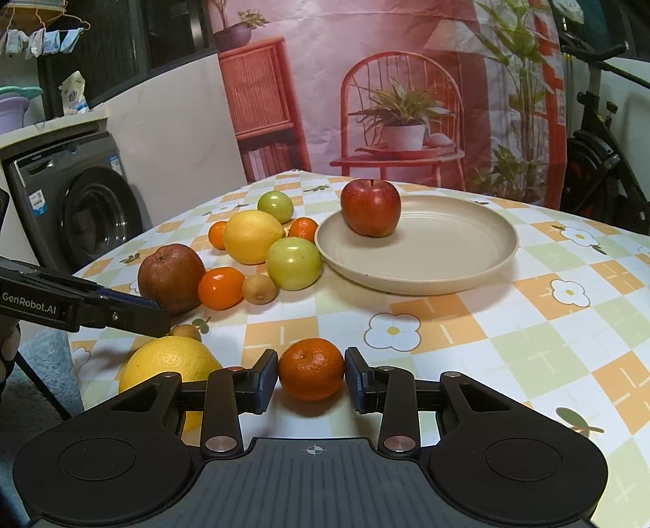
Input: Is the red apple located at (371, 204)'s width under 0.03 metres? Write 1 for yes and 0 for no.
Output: 0
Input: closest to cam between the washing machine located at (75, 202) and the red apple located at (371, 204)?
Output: the red apple
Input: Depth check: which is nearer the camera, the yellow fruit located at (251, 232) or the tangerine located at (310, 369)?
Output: the tangerine
